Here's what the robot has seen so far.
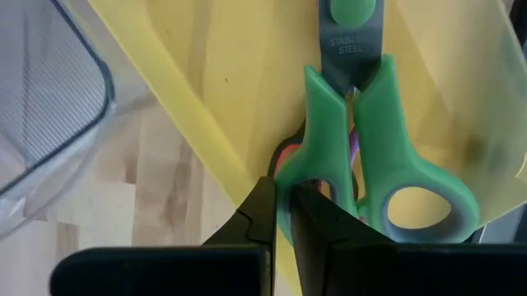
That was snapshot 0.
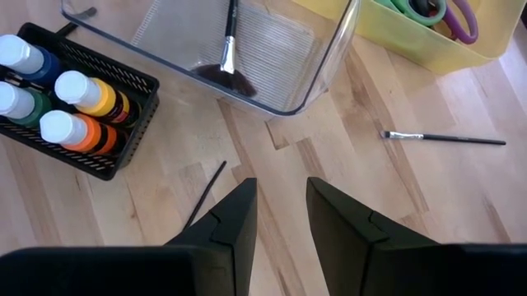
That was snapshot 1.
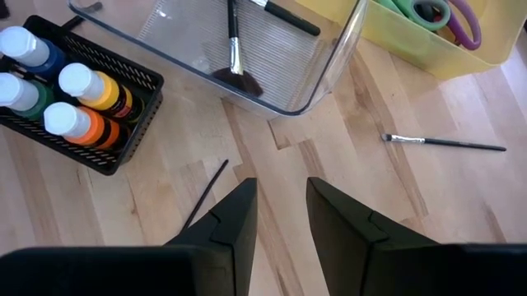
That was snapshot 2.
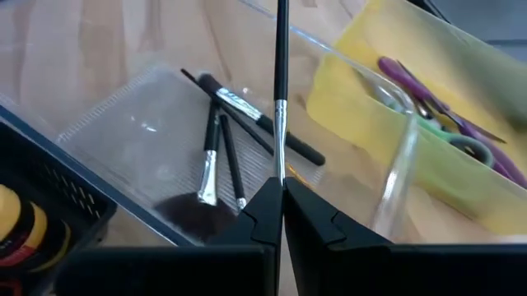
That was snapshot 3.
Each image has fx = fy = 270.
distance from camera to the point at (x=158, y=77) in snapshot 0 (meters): 0.208
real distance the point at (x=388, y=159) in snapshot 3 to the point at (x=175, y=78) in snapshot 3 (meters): 0.229
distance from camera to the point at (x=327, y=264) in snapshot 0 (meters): 0.060
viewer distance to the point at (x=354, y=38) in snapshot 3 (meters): 0.350
